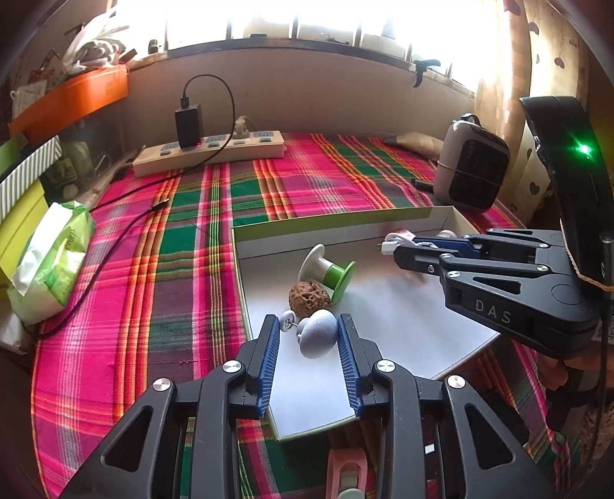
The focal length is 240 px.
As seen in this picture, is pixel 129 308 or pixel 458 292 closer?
pixel 458 292

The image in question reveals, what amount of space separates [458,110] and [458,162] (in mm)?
433

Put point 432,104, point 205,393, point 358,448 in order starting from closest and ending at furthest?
point 205,393, point 358,448, point 432,104

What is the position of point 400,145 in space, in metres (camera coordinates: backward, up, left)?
(-0.461, 0.262, -0.210)

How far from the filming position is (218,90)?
1.218 feet

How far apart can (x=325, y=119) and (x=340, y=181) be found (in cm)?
26.3

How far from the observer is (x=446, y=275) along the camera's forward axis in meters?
0.10

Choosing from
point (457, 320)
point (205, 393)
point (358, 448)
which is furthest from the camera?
point (457, 320)

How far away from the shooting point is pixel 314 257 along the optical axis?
16.4cm

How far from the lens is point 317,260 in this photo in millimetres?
165

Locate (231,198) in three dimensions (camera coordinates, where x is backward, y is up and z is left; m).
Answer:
(-0.260, 0.074, 0.088)

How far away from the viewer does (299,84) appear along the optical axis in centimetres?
40.1

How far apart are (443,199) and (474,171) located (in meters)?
0.07

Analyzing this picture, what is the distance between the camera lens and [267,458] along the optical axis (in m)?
0.10

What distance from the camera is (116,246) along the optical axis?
192 mm

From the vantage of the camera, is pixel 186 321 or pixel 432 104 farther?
pixel 432 104

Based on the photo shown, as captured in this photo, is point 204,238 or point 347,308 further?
point 204,238

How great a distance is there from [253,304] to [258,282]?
2.0cm

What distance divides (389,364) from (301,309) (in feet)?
0.26

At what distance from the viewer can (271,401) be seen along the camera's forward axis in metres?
0.12

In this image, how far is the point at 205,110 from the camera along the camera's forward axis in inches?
15.46

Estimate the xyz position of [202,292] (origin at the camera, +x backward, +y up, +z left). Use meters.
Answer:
(-0.172, -0.024, 0.082)

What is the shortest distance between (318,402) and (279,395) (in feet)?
0.08
